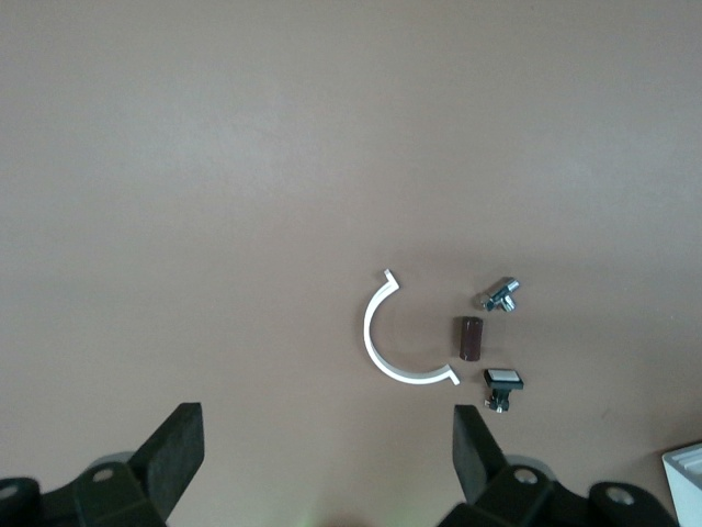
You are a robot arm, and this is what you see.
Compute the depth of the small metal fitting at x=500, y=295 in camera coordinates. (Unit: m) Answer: About 0.612 m
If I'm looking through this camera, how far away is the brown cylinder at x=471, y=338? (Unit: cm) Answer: About 61.6 cm
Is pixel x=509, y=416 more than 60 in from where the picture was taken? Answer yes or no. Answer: No
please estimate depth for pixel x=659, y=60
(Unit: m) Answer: About 0.570 m
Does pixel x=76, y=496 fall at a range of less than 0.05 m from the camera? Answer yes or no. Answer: No
